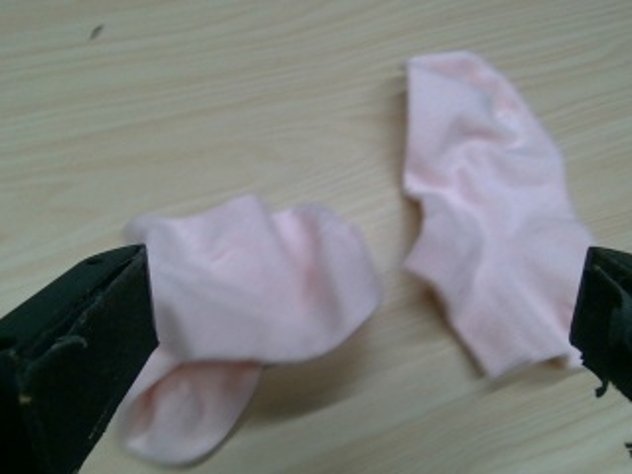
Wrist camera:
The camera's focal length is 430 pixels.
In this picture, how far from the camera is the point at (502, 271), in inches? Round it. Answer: The depth is 7 in.
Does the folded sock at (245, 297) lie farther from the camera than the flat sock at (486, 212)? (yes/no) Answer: no
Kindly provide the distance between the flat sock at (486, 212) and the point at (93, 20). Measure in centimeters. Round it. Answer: approx 27 cm
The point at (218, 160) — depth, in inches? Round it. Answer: The point at (218, 160) sits about 9 in away.
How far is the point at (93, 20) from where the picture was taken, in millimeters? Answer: It's 281 mm away.
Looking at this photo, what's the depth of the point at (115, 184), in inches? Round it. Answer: It's roughly 8 in from the lens.
